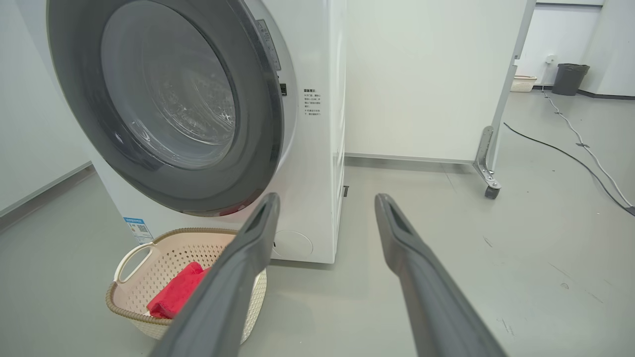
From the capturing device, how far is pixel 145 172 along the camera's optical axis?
506mm

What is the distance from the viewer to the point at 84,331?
0.51 metres

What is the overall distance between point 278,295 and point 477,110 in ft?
3.05

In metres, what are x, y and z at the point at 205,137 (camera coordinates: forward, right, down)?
(0.526, -0.240, -0.088)

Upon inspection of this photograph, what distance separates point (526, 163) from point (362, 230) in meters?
0.96

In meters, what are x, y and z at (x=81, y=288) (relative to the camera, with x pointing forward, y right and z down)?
(0.611, -0.619, 0.290)

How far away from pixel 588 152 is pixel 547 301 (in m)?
1.19

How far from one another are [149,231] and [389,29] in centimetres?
96.0

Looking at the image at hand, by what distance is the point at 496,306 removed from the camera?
1.779ft

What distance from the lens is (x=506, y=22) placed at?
734 mm

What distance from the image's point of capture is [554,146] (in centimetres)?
128.8

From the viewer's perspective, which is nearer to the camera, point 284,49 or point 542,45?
point 284,49

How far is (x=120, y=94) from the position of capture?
47.6cm

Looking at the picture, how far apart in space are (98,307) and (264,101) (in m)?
0.66

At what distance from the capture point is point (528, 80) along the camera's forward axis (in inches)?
95.97

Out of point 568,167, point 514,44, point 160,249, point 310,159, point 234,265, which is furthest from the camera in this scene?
point 568,167

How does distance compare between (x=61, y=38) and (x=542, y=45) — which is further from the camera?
(x=542, y=45)

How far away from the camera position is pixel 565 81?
2.28m

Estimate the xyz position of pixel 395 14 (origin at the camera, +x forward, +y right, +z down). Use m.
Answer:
(0.783, 0.256, -0.533)

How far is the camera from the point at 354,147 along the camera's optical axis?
108.2 cm

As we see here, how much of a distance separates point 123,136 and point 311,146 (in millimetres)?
390

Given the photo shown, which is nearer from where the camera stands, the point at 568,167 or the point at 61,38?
the point at 61,38

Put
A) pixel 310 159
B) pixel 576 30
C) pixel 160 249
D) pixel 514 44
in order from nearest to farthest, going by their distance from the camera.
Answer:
1. pixel 310 159
2. pixel 160 249
3. pixel 514 44
4. pixel 576 30
